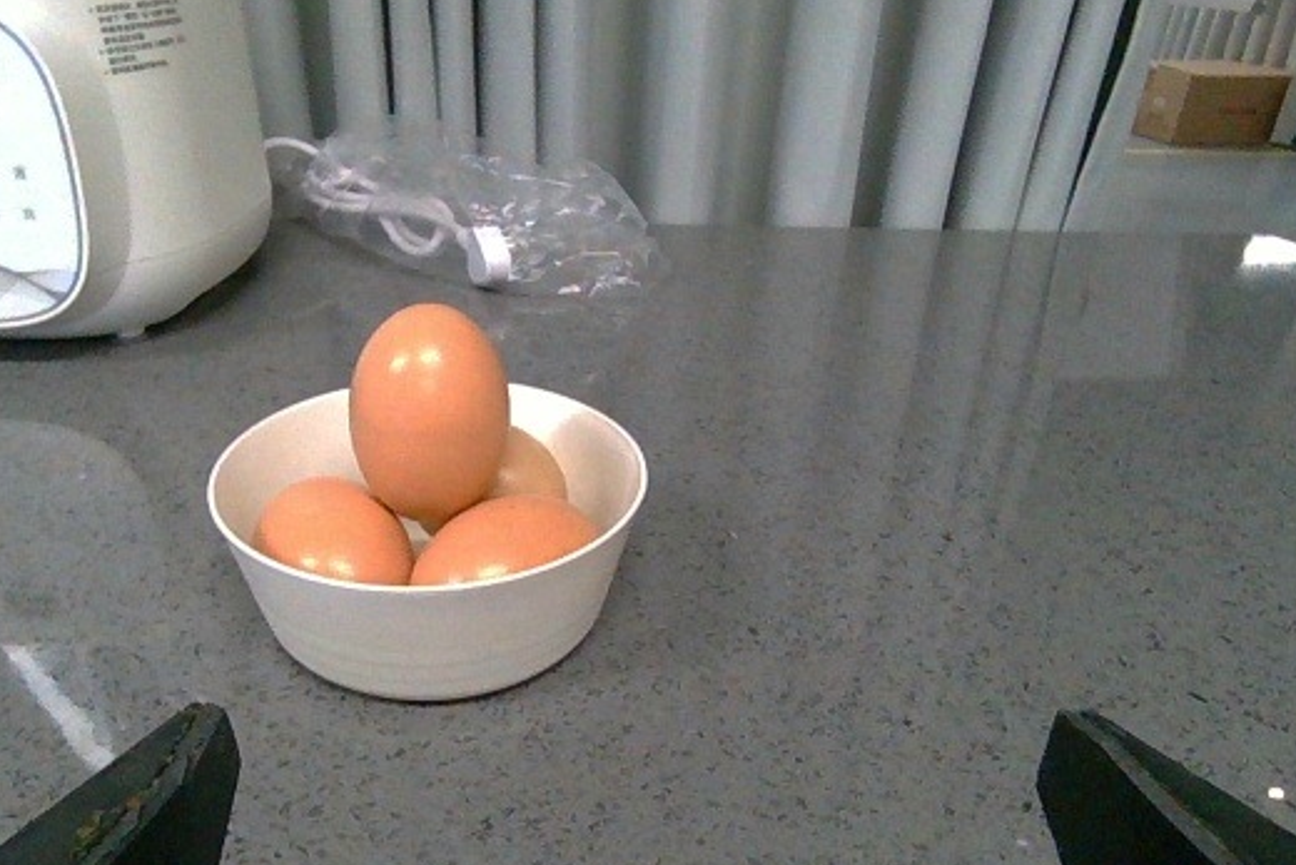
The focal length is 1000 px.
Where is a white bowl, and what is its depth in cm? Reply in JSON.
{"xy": [447, 639], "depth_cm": 23.4}
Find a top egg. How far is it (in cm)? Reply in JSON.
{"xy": [429, 390], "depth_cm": 25.1}
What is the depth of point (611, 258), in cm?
54.1
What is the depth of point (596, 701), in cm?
25.8
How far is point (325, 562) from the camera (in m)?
0.247
